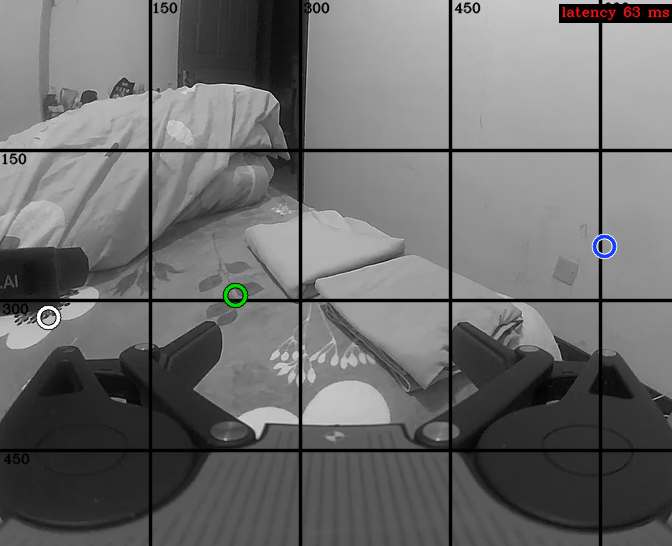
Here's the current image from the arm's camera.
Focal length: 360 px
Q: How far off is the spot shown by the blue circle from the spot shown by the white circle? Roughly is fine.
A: 1439 mm
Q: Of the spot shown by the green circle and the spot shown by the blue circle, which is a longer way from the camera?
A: the spot shown by the blue circle
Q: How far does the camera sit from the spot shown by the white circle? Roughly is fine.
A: 465 mm
